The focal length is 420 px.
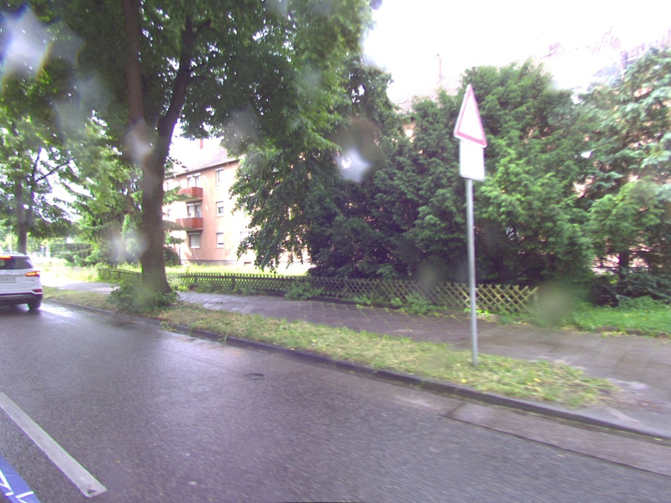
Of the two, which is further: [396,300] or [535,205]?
[396,300]

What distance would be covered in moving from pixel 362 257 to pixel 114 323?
24.0 ft

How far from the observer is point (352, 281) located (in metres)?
11.4

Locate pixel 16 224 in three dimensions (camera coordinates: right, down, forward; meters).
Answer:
(-14.53, -1.20, 18.64)

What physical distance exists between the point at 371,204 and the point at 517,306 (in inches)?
236

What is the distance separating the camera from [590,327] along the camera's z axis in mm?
7682

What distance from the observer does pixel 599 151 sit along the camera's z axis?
974cm

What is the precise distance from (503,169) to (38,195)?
21.4m

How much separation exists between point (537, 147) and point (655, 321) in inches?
192

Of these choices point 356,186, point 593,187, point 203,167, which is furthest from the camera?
point 203,167

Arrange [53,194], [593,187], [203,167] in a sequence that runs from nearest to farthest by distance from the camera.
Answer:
[593,187] < [53,194] < [203,167]

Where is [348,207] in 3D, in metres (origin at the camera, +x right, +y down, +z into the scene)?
(0.45, -1.53, 14.88)

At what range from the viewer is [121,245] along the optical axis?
34.2 metres

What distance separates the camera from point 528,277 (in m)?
12.4

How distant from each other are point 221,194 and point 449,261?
1189 inches

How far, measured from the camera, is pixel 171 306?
10.7 meters

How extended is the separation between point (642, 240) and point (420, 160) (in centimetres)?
562

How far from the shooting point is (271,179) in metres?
18.1

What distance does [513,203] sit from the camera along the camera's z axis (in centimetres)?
831

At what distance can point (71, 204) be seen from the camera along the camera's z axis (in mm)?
31620

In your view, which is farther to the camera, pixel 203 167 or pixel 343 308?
pixel 203 167

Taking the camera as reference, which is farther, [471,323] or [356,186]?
[356,186]

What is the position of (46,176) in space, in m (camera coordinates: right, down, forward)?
(-14.96, -3.77, 21.20)
